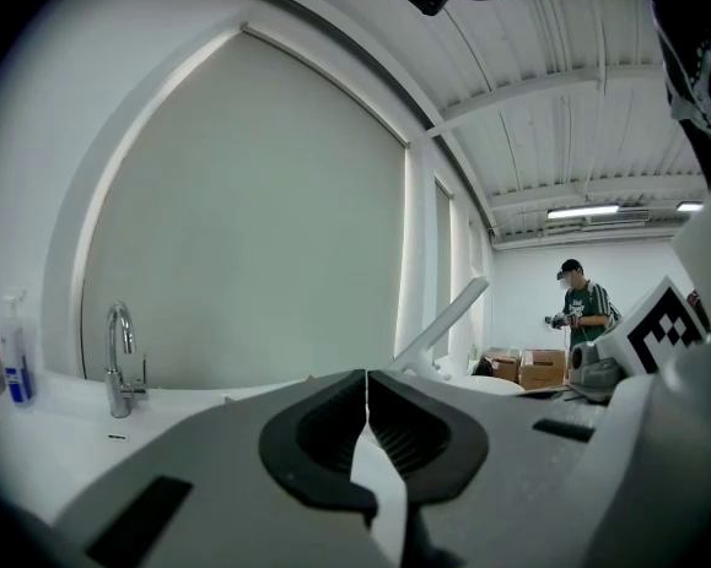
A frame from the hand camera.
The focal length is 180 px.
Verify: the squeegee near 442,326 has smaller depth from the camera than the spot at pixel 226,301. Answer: yes
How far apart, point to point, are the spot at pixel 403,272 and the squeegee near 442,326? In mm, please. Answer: 1121 millimetres
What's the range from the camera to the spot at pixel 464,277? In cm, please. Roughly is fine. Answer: 198 centimetres
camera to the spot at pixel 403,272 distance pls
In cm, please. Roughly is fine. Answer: 127 centimetres
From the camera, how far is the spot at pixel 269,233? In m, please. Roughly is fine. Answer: 0.70 metres
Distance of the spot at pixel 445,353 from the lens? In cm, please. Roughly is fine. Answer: 187 centimetres
